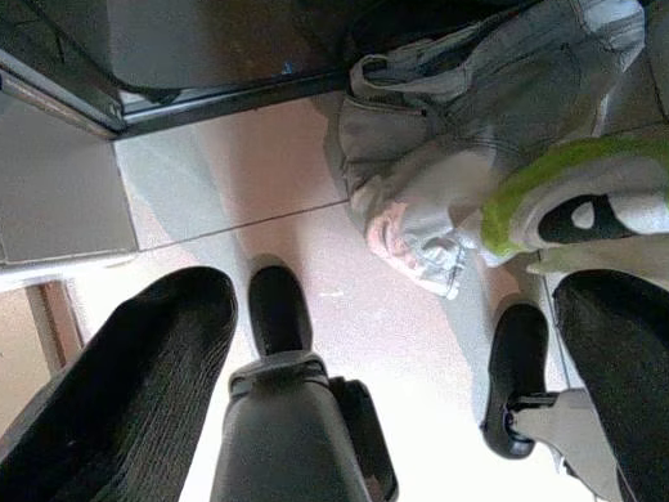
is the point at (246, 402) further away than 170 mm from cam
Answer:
yes
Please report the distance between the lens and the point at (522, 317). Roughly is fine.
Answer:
~643 mm
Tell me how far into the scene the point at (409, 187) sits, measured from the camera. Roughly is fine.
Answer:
~535 mm
